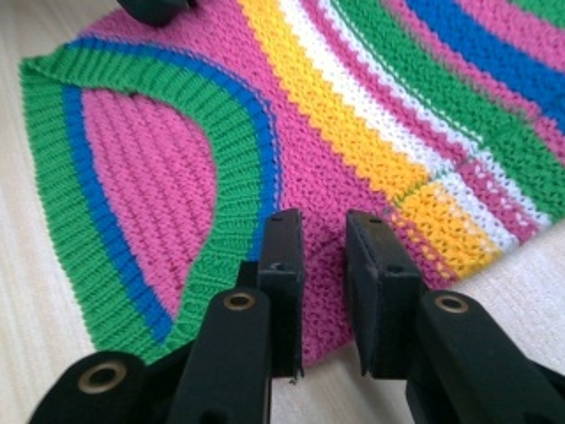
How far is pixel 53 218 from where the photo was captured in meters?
0.129

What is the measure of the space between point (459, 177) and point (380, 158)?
0.027 meters

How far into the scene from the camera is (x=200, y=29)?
14.6 centimetres

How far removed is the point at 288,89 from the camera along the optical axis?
0.405 feet

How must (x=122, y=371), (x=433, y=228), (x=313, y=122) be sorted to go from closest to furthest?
(x=122, y=371), (x=433, y=228), (x=313, y=122)

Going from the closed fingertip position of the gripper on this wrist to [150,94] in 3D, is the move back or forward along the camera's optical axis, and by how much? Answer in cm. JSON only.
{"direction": "forward", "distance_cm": 2.5}

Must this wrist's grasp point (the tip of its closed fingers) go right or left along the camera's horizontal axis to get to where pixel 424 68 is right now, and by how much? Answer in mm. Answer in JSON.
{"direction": "right", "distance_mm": 32}

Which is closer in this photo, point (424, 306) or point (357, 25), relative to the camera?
point (424, 306)

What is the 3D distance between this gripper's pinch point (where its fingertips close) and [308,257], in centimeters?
1.6

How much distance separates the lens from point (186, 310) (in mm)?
98

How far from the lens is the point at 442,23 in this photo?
0.381ft

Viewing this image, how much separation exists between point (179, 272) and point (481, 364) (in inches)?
3.01

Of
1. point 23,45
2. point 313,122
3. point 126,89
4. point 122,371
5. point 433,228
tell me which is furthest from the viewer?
point 23,45

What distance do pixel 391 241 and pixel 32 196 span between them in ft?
0.450

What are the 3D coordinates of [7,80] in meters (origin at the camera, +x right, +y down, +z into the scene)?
(-0.124, -0.059, 0.172)

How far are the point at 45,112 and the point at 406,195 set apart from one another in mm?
142

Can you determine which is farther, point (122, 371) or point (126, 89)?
point (126, 89)

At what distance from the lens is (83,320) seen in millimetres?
125

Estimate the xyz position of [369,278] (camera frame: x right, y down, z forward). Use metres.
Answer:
(0.017, 0.013, 0.074)

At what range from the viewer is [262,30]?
5.44 inches

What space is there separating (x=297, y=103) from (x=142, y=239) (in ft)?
0.206

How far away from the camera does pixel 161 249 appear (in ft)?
0.360

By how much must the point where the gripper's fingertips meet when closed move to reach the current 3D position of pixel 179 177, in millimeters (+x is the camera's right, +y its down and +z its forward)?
(-42, -17, 8)

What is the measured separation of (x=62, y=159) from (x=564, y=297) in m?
0.166

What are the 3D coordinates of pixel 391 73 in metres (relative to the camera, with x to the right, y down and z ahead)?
(0.033, -0.042, 0.115)

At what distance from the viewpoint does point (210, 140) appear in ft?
0.405
